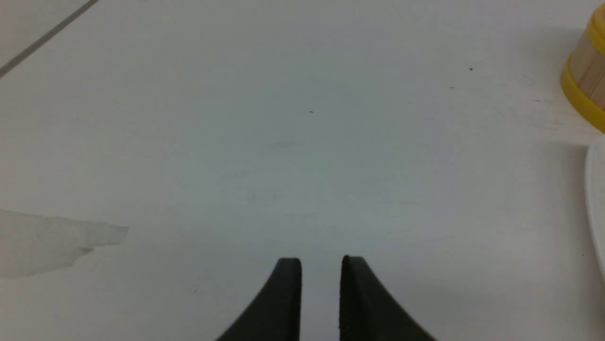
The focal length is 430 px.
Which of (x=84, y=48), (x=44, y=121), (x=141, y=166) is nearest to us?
(x=141, y=166)

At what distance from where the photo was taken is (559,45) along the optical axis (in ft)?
1.624

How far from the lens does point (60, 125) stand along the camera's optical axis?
338 millimetres

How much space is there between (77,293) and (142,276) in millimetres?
34

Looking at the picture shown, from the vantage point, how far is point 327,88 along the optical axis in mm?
401

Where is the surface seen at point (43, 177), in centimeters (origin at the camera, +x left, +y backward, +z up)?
(18.1, -29.6, -0.1)

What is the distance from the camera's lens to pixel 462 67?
44.5 centimetres

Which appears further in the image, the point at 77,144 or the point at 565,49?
the point at 565,49

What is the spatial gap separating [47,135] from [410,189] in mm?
276

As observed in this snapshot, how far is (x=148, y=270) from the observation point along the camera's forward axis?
0.247 meters

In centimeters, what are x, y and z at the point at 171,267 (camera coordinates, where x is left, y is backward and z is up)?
(7.8, -24.9, -5.3)

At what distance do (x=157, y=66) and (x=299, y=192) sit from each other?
0.213 m

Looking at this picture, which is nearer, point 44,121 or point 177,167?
point 177,167

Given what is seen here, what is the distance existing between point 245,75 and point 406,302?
0.865 ft

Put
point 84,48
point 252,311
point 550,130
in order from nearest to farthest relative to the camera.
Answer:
point 252,311, point 550,130, point 84,48

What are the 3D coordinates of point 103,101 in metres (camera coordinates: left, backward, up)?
(0.171, -0.366, 0.063)

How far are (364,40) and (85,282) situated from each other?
370 mm

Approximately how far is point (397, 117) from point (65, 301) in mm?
279

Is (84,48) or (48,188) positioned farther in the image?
(84,48)

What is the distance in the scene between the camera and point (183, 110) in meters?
0.363

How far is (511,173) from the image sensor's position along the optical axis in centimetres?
32.7

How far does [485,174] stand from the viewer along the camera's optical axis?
0.324m

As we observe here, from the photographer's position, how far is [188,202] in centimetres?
28.7
